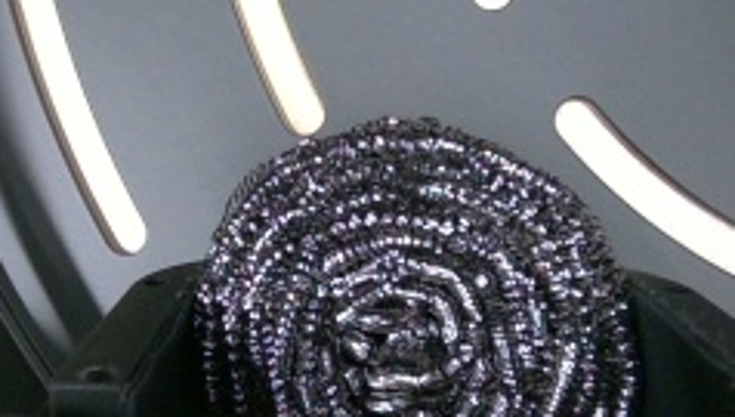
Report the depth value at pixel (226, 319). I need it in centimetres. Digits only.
8.2
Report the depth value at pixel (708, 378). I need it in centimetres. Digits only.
7.3
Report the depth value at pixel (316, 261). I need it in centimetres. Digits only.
8.0
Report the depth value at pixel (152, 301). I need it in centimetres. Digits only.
8.4
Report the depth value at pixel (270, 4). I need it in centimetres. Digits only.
12.6
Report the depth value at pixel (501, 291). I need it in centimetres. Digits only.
8.0
